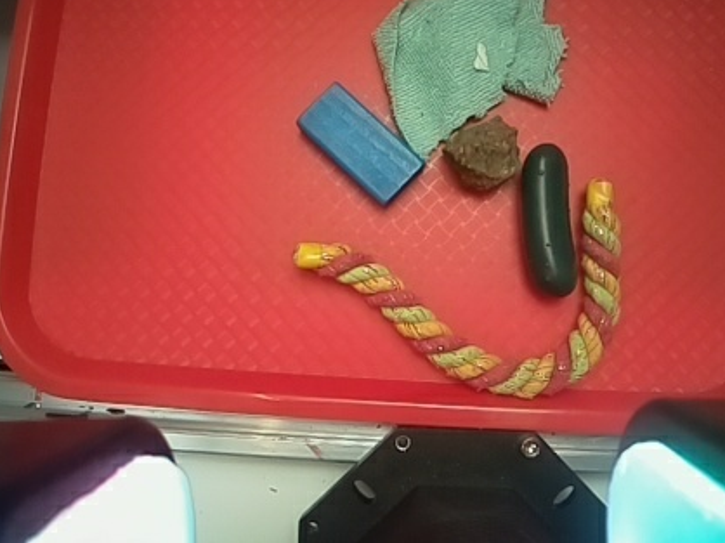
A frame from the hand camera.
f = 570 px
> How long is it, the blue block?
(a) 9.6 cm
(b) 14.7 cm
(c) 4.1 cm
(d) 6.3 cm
(d)
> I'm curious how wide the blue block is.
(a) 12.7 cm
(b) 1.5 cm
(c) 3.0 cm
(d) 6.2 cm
(c)
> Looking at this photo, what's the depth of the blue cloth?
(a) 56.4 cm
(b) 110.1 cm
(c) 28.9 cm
(c)
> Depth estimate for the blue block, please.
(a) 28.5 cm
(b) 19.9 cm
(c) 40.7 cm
(a)
